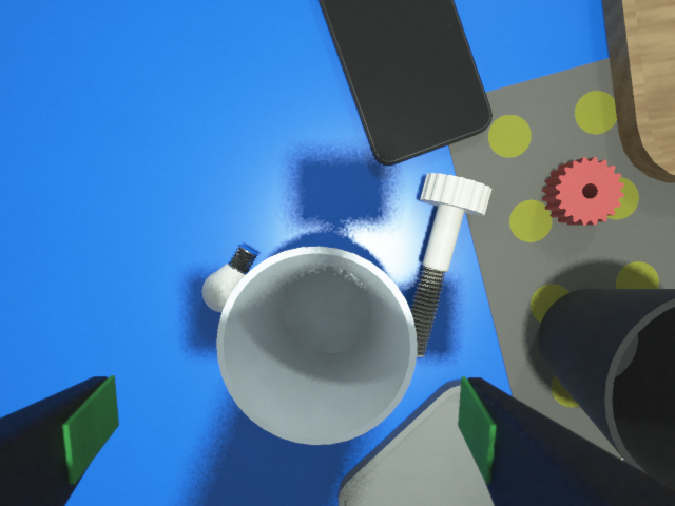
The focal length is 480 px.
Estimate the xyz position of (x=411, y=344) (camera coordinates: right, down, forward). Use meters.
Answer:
(0.033, 0.040, 0.210)

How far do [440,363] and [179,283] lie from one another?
0.176 m

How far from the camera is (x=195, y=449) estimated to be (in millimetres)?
315

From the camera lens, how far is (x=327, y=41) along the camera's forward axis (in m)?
0.298

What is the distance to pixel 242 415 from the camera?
1.027ft

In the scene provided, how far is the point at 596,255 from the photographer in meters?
0.299

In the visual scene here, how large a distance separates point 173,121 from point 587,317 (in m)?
0.265

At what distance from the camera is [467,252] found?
0.303 metres

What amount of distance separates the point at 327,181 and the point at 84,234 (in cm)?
16.1

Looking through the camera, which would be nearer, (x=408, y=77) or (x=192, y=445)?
(x=408, y=77)

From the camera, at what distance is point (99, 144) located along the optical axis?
0.306 m

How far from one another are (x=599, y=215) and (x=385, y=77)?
5.89 inches

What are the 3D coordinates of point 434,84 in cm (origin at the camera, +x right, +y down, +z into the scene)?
(5.8, -10.1, 28.9)

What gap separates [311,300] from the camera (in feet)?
0.996

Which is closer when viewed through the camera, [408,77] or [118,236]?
[408,77]

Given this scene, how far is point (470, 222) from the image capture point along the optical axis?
0.301m

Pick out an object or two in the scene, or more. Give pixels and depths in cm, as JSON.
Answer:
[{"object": "phone", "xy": [408, 74], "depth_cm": 28.9}, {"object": "cup", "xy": [316, 345], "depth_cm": 30.5}, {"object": "gear", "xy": [595, 191], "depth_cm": 28.0}, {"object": "bolt", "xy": [443, 241], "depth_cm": 27.5}, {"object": "bulb", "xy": [227, 278], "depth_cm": 28.6}, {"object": "tray", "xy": [420, 462], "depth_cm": 30.7}]
